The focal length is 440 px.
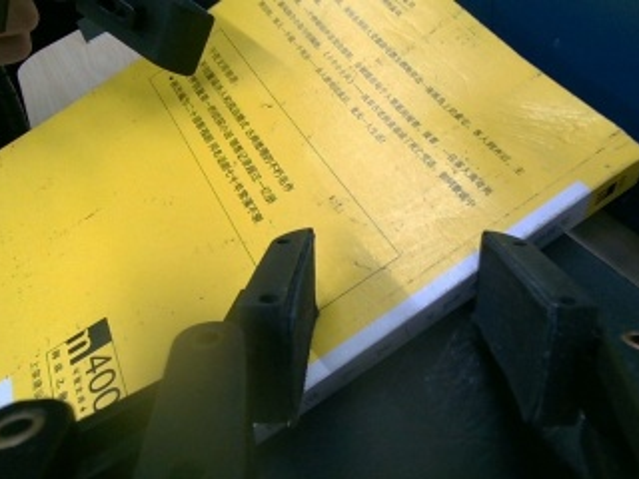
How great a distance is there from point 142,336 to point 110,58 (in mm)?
306

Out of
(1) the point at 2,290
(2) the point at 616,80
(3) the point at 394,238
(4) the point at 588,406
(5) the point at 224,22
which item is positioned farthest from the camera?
(5) the point at 224,22

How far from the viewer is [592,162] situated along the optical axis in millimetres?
95

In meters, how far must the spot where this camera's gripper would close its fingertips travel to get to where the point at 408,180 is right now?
0.023

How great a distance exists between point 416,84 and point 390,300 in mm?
71

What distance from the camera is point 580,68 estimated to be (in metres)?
0.137

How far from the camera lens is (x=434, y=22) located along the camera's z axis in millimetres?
140

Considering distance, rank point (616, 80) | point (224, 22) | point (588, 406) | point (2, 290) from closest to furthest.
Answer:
point (588, 406)
point (616, 80)
point (2, 290)
point (224, 22)

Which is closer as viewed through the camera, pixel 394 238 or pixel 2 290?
pixel 394 238

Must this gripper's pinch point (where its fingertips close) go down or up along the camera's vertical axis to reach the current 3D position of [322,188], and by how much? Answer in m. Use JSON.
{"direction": "up", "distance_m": 0.021}

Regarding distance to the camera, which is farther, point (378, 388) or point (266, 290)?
point (378, 388)

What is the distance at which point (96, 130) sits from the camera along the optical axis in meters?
0.178

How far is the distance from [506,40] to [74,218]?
17.1cm

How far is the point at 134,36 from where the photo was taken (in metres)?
0.144

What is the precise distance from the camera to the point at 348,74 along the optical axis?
14.4 centimetres

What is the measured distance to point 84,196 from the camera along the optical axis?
164 millimetres

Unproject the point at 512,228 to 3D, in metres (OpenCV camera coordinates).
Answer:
(0.044, -0.003, 0.095)

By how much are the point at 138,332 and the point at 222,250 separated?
3.1cm

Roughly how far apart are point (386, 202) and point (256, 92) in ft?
0.251

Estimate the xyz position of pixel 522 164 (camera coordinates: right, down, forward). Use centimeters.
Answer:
(4.9, -1.8, 10.1)

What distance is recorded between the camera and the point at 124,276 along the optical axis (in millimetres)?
134

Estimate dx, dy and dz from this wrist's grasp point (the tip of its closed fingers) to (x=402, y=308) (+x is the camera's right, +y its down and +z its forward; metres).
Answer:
(0.000, 0.009, -0.015)

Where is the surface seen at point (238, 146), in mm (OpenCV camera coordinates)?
(-27, -32, 153)

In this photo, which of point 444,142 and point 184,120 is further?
point 184,120

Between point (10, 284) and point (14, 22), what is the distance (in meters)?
0.120

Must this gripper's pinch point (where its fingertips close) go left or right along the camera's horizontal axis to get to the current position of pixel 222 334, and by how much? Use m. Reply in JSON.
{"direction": "left", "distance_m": 0.034}

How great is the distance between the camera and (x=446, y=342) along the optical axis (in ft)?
0.347
